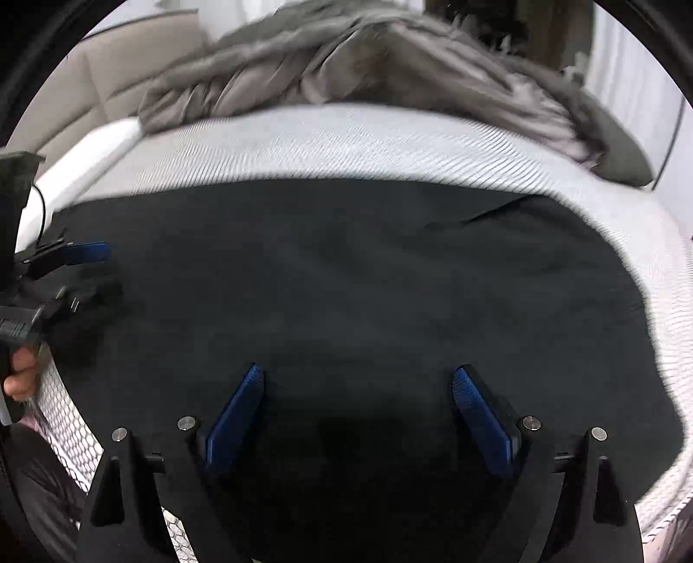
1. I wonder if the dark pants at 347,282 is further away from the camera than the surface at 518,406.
yes
